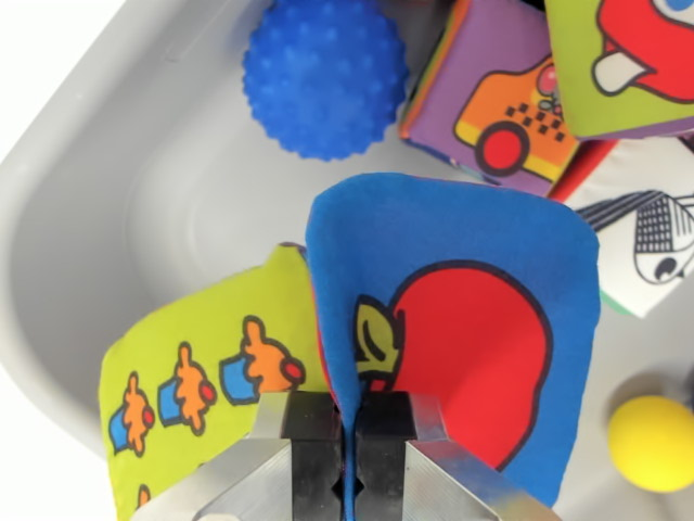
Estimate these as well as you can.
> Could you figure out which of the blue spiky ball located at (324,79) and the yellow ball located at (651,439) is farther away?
the yellow ball
